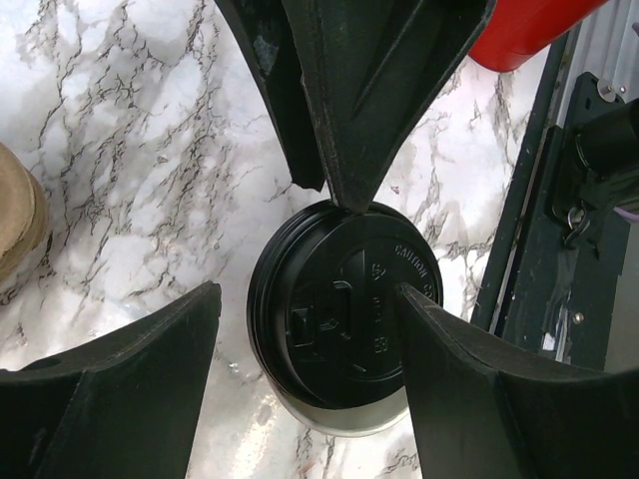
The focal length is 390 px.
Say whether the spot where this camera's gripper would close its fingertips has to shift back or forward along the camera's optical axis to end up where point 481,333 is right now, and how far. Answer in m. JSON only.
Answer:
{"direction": "back", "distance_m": 0.054}

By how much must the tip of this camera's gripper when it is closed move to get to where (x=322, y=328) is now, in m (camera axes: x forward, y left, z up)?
(-0.006, -0.007, -0.012)

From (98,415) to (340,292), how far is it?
9.1 cm

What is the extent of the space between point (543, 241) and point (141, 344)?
0.393 meters

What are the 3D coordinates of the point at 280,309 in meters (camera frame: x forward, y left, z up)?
(0.142, 0.015, -0.024)

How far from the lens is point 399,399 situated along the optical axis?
17.5 centimetres

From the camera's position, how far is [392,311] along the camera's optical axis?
155 mm

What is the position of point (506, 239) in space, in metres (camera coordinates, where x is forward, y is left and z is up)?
(0.369, -0.175, 0.005)

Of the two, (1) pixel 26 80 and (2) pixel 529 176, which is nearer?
(1) pixel 26 80

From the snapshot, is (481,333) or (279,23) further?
(279,23)

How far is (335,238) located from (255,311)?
0.042 meters

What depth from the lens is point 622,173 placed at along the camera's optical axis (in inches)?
15.43

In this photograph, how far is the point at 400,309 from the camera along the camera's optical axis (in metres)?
0.139

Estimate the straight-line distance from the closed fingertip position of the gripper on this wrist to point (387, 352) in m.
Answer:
0.041

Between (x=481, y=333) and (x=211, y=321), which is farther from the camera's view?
(x=211, y=321)

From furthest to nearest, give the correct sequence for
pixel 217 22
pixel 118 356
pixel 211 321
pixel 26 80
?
pixel 217 22 > pixel 26 80 > pixel 211 321 > pixel 118 356

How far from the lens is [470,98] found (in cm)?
38.4

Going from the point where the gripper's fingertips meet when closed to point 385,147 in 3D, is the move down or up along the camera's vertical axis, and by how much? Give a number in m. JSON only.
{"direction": "up", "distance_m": 0.053}

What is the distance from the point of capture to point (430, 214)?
34.0cm

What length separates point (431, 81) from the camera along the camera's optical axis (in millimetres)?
129

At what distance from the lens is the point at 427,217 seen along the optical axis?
13.31 inches

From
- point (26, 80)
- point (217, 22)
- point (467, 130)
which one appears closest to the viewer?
point (26, 80)

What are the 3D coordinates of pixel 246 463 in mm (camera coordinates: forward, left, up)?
(251, 49, -142)

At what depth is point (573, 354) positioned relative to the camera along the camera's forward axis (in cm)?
36.4

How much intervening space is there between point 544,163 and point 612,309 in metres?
0.165

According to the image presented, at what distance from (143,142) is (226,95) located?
0.234 ft

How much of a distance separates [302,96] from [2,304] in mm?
209
